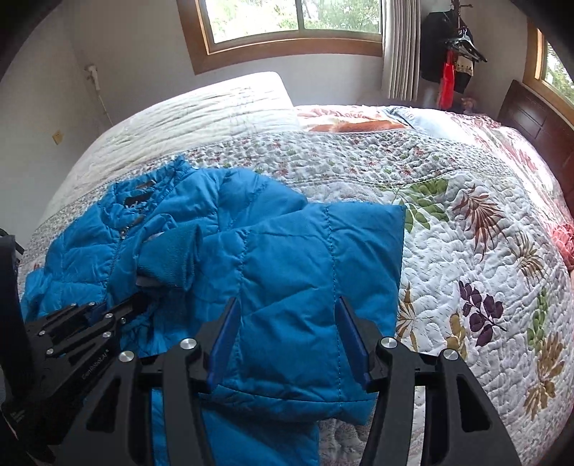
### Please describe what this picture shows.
A blue padded jacket is spread out on a bed with a leaf-patterned quilt, with black robot grippers in front of it and a window behind.

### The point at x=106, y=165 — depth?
About 450 millimetres from the camera.

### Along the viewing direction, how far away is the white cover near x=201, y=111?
It's roughly 517 millimetres from the lens.

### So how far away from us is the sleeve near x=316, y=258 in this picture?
Roughly 141 millimetres.

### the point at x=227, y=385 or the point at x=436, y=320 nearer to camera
The point at x=227, y=385 sits closer.

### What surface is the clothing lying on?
A bed with a leaf-patterned quilt

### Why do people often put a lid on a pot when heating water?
A lid keeps the heat in, so the water boils sooner.

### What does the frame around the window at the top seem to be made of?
The window frame seems to be made of brown wood.

